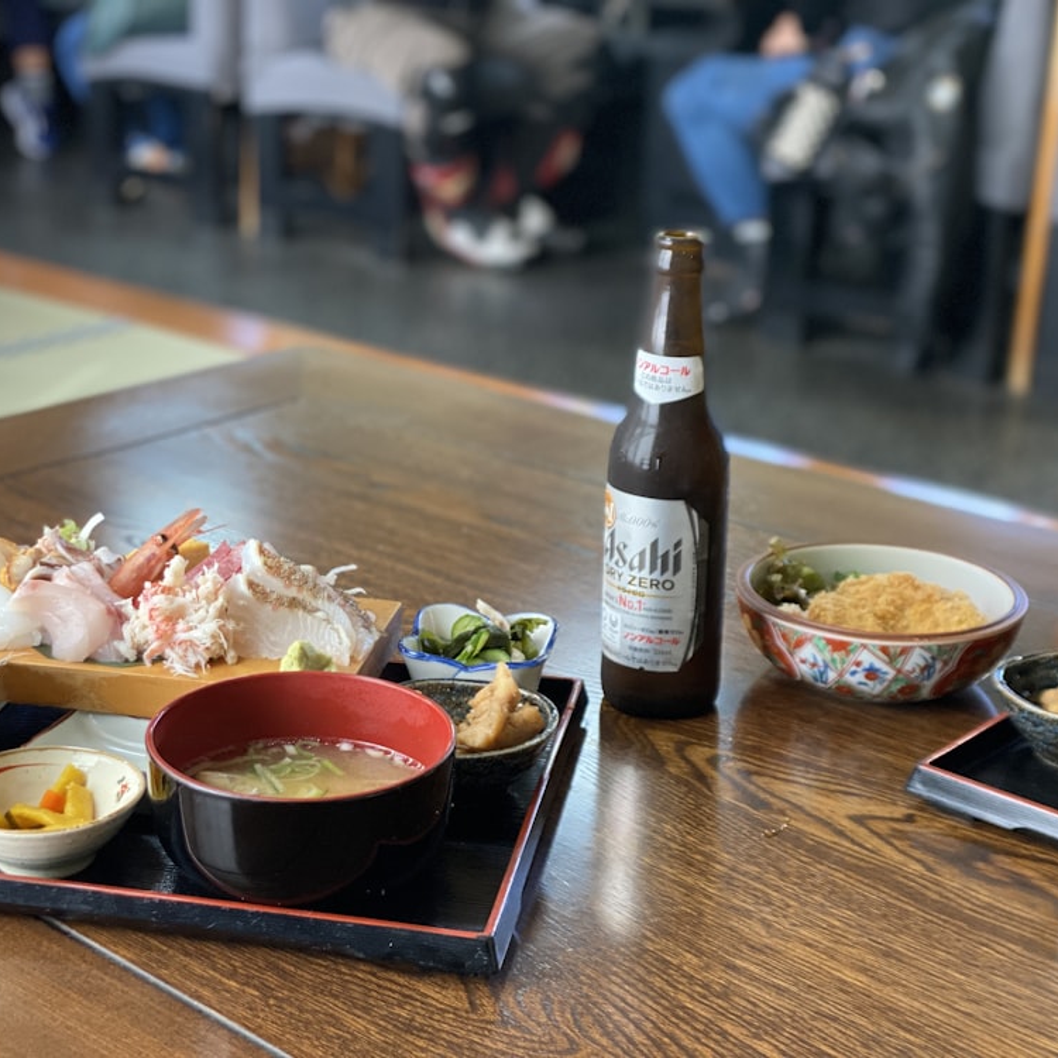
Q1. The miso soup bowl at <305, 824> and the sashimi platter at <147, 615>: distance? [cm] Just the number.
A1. 18.4

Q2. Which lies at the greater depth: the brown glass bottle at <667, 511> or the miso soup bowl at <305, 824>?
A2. brown glass bottle

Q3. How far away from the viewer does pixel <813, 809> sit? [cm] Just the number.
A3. 101.8

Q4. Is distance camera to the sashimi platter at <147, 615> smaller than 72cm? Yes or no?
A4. No.

